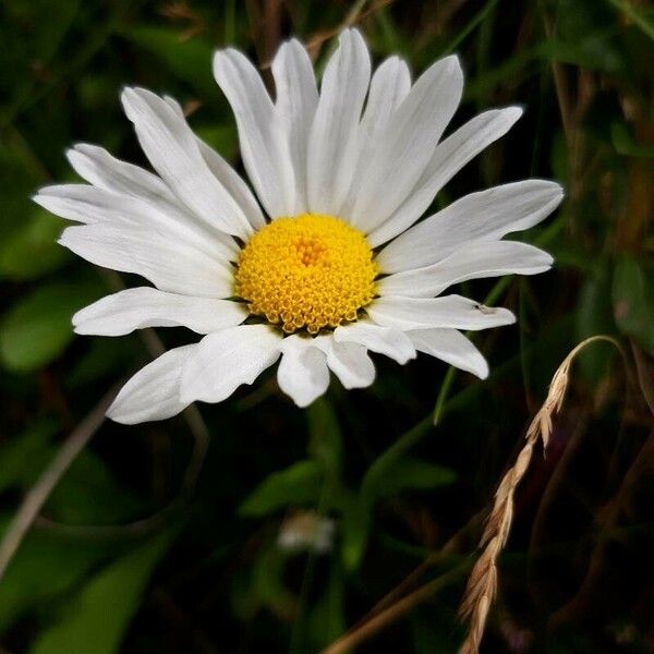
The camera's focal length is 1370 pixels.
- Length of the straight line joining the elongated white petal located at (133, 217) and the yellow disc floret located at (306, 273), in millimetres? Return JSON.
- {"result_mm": 17}
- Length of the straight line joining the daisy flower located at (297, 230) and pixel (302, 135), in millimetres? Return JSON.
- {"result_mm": 10}
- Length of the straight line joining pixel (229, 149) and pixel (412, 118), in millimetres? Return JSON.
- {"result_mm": 29}
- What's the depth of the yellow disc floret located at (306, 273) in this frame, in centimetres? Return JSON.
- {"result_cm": 12.8}
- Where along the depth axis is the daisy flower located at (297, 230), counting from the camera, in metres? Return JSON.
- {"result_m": 0.133}
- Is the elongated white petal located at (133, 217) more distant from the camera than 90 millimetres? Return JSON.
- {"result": true}
